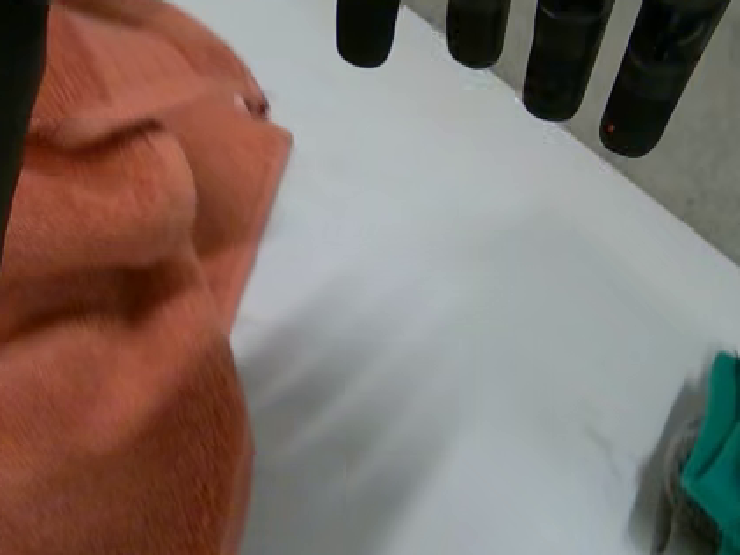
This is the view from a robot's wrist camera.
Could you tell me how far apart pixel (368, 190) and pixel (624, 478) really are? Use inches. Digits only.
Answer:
8.5
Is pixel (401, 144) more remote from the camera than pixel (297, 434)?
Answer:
Yes
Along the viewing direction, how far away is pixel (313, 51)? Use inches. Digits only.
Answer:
20.9
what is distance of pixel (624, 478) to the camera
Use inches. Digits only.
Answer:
13.9
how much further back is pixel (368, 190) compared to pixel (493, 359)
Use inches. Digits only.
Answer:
2.3
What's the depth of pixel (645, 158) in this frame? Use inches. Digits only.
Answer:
26.7
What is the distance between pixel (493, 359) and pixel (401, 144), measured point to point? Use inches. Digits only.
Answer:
7.4
